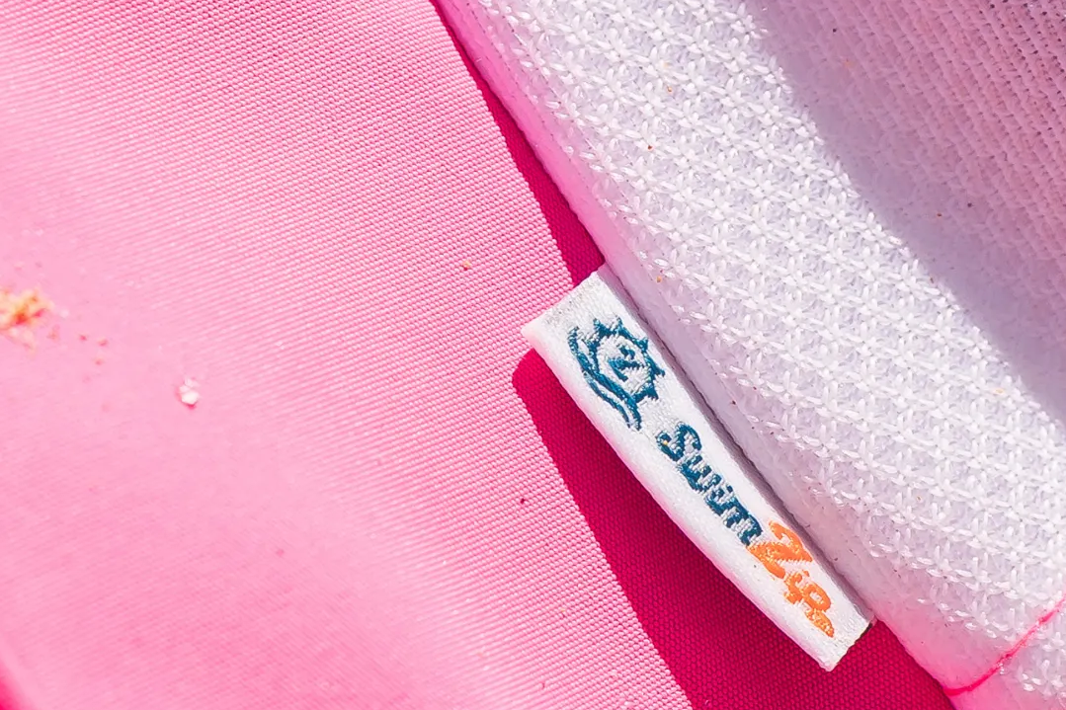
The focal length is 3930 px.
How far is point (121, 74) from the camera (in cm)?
28.5
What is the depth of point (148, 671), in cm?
26.9
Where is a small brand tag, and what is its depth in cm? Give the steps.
Pixel: (693, 463)
Edges: (559, 300), (844, 650)
Apparent span = sqrt((844 - 559)**2 + (650 - 300)**2) = 451 px
Real span ~ 3.4 cm
Depth = focal length * real span / apparent span = 3930 * 3.4 / 451 = 29.6 cm
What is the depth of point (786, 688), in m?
0.296
